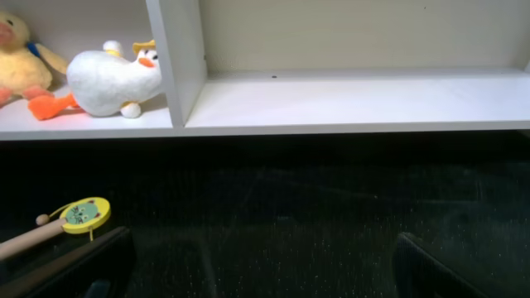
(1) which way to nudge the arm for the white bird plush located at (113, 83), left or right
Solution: Left, judging by the image.
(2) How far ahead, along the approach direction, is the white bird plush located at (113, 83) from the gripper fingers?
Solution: 23.5cm forward.
